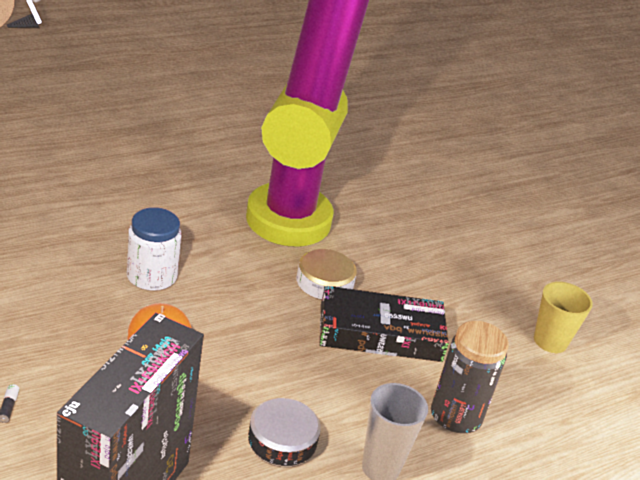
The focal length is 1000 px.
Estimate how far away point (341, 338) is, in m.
1.357
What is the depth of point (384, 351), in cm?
136.9
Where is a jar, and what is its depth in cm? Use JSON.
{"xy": [469, 376], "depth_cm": 121.3}
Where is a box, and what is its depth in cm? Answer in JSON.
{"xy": [383, 324], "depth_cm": 136.6}
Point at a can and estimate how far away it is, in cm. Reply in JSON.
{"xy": [324, 271], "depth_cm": 144.3}
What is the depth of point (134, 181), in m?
1.609
